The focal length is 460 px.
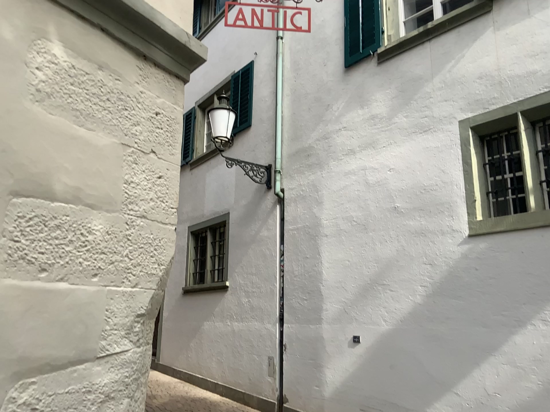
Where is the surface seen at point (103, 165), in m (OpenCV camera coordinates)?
(-0.66, -0.16, 1.79)

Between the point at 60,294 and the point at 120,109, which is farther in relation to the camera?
the point at 120,109

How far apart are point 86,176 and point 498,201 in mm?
4102

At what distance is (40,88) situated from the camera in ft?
5.28

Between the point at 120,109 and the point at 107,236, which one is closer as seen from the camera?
the point at 107,236

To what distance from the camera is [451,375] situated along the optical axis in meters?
4.66

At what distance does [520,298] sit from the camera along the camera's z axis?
13.9 feet

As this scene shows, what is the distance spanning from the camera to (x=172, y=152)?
2129 mm

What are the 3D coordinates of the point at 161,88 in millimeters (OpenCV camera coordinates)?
(-507, -549, 2119)

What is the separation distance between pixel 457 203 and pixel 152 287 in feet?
12.6

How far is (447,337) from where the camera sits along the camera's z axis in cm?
474

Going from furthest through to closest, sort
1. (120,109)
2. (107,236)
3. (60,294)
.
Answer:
1. (120,109)
2. (107,236)
3. (60,294)

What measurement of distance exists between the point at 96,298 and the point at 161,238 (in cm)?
40

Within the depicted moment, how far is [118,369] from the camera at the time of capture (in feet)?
5.75

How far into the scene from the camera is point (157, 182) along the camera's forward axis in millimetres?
2027

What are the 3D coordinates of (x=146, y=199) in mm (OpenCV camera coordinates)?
(-533, -29, 1959)

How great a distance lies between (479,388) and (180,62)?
4.11 m

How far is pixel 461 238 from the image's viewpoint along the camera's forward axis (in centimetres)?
476

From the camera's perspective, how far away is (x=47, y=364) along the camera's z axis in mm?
1529

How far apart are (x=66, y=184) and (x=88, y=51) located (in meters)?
0.55

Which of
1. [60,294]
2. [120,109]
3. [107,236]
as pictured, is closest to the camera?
[60,294]

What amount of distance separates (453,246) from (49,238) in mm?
4213
